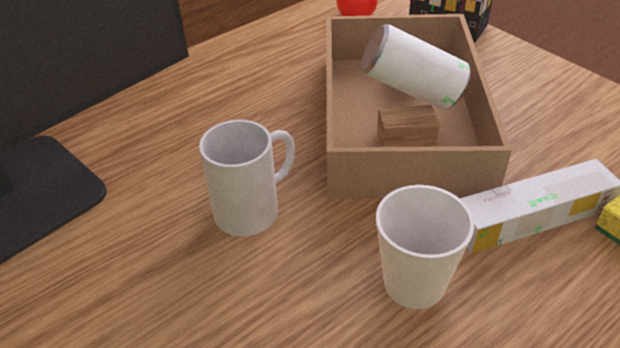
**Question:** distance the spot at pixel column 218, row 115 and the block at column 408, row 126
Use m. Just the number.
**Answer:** 0.268

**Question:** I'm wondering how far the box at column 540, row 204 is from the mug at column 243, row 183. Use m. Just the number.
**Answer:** 0.314

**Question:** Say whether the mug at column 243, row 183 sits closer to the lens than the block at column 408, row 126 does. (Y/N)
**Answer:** Y

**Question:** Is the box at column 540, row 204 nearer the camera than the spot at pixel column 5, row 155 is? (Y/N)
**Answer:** Y

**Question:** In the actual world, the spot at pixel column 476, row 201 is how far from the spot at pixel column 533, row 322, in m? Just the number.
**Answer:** 0.133

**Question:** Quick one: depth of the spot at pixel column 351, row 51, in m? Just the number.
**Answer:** 0.887

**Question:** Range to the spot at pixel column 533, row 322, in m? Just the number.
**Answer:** 0.565

